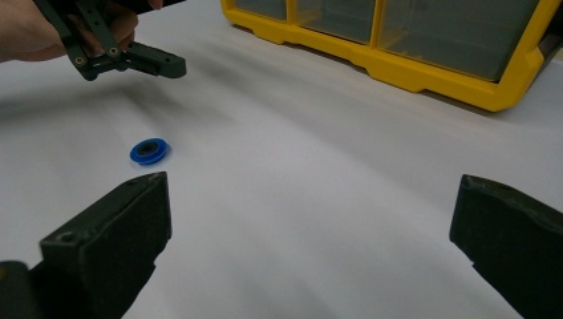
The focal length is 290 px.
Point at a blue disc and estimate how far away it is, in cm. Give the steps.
Pixel: (148, 153)
Edge pixels: (130, 151), (165, 151)
Size in the image = 165 − 130 = 35 px
Real size ≈ 2.8 cm
Distance = focal length × real size ÷ size in the image = 290 × 2.8 ÷ 35 = 23.2 cm
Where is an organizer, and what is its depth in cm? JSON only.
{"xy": [454, 48], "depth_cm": 24.3}
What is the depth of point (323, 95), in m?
0.286
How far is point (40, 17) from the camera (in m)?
0.216
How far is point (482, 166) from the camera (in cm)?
20.2
